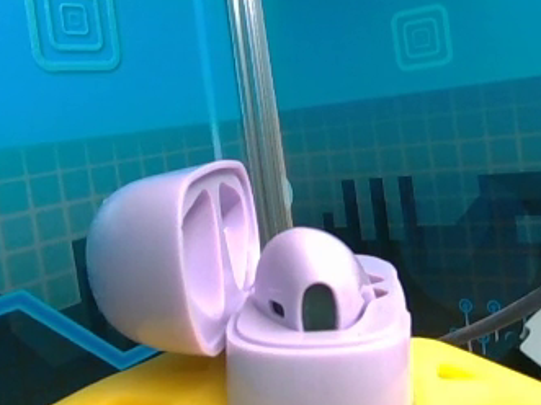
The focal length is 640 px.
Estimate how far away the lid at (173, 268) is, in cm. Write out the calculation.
True size ≈ 2.0 cm
Edges: (173, 172), (173, 351)
Apparent size = 351 − 172 = 179 px
Depth = focal length × true size ÷ apparent size = 640 × 2.0 ÷ 179 = 7.2 cm
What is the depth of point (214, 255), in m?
0.076
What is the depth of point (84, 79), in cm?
70.5
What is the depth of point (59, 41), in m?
0.683
